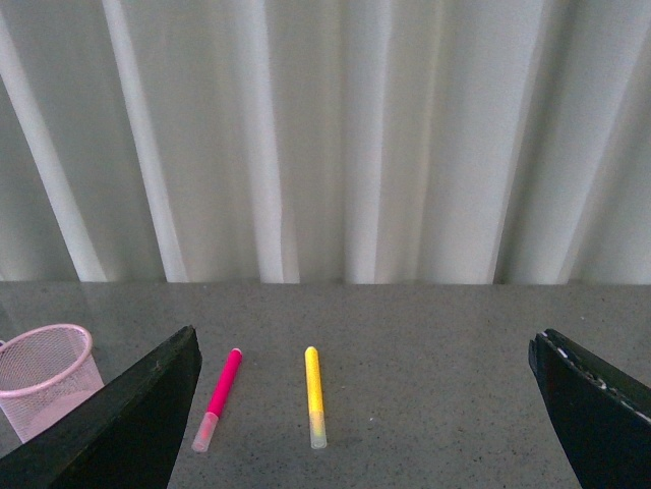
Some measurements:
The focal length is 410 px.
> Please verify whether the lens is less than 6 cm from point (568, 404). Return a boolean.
False
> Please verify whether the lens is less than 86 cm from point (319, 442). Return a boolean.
True
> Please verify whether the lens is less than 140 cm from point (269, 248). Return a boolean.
True
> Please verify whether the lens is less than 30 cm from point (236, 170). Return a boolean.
False
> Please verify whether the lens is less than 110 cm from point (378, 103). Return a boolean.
True
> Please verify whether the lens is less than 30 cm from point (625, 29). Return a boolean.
False
